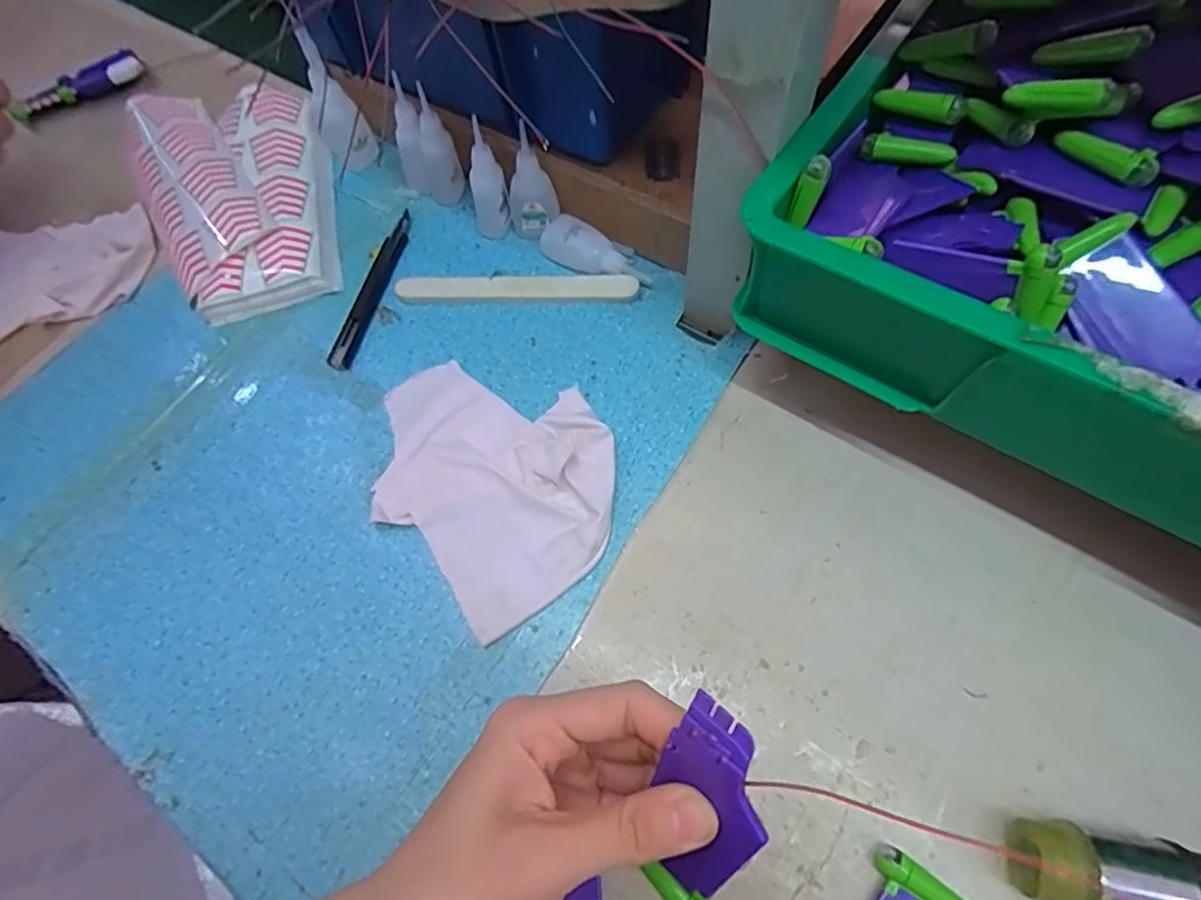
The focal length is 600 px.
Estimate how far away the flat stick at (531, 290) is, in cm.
43.7
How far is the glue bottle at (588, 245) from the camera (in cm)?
44.2
